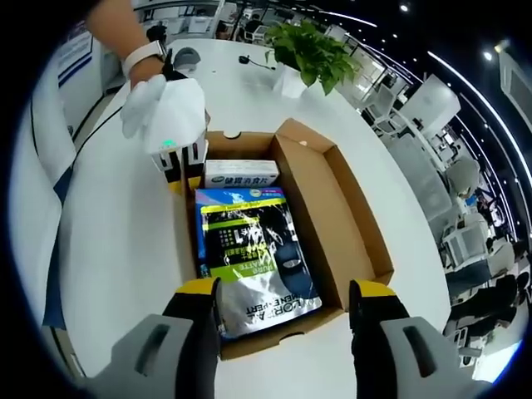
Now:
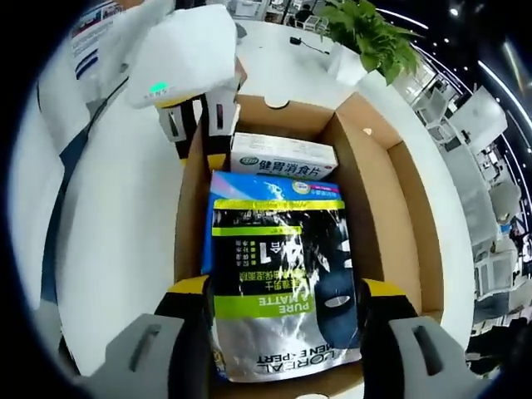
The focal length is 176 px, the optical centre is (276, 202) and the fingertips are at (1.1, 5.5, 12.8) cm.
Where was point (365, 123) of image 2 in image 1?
[300, 138]
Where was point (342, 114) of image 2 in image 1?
[280, 135]
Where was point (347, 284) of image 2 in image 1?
[296, 252]
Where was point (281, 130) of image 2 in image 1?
[237, 152]
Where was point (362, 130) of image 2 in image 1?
[299, 143]
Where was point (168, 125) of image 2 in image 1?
[159, 159]
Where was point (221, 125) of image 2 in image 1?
[196, 157]
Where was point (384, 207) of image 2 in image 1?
[316, 197]
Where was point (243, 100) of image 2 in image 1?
[209, 135]
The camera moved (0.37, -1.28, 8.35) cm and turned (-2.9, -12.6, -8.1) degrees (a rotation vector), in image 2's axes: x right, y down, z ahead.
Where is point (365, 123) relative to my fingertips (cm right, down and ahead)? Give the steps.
Same point in image 1: (300, 138)
Lens distortion: too large to triangulate
Depth ≈ 21.4 cm
Right of the camera ≈ 12.8 cm
Down from the camera ≈ -11.4 cm
From the fingertips = (right, down, depth) − fingertips = (12.8, -11.4, 21.4) − (1.1, 5.5, 12.8) = (11.7, -16.9, 8.6) cm
Between the fingers? no
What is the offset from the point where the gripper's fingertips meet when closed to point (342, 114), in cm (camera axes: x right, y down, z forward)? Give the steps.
Same point in image 1: (280, 135)
Lens distortion: too large to triangulate
Depth ≈ 19.9 cm
Right of the camera ≈ 8.5 cm
Down from the camera ≈ -11.5 cm
From the fingertips = (right, down, depth) − fingertips = (8.5, -11.5, 19.9) − (1.1, 5.5, 12.8) = (7.4, -17.0, 7.1) cm
Between the fingers? no
